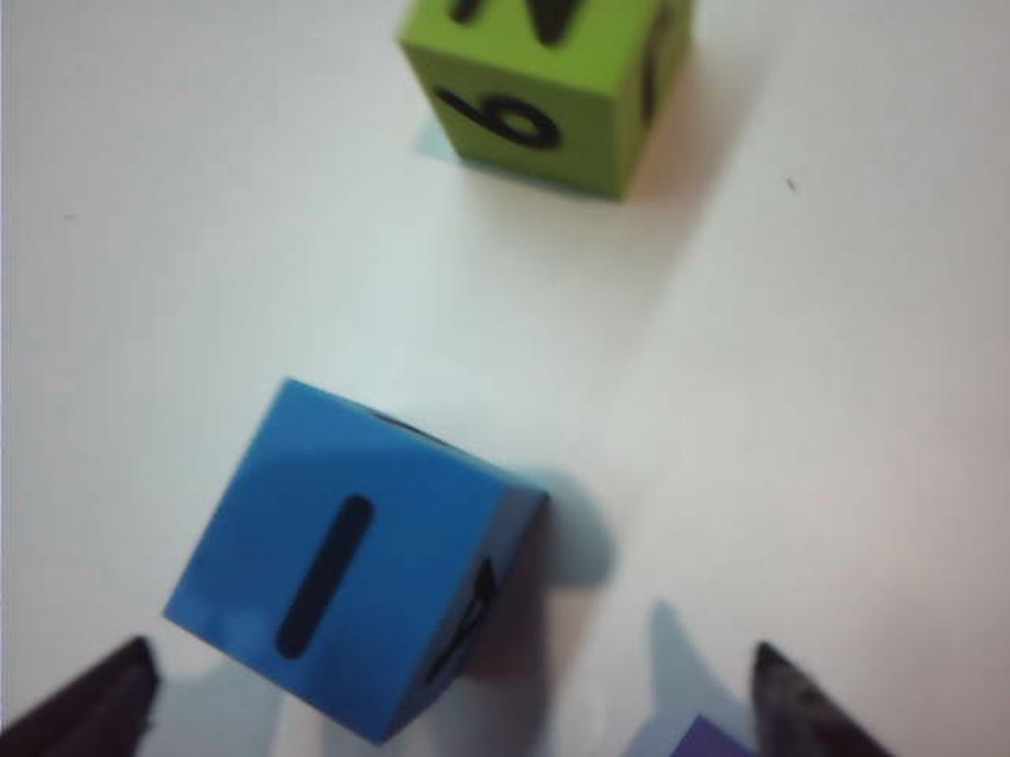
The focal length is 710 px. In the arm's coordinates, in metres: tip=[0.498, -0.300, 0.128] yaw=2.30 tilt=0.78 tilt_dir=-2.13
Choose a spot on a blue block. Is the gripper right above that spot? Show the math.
Blue block: pixel (355, 559)
Where the gripper would land: (566, 619)
Error right in the image ≈ -0.029 m
Error up in the image ≈ 0.013 m
Image right, in the arm's axes = (cos(yaw), sin(yaw)) = (cos(2.30), sin(2.30)) = (-0.666, 0.746)
Image up, in the arm's axes = (-sin(yaw), cos(yaw)) = (-0.746, -0.666)
Move = error right × image right + error up × image up = -0.029 × (-0.666, 0.746) + 0.013 × (-0.746, -0.666) = (0.010, -0.030) m
Target = tip + move = (0.498, -0.300) + (0.010, -0.030) = (0.508, -0.330) m
Distance to move = √(0.010² + (-0.030)²) = 0.032 m
Lined up (within 0.02 m)? 0.032 ≥ 0.02, so no
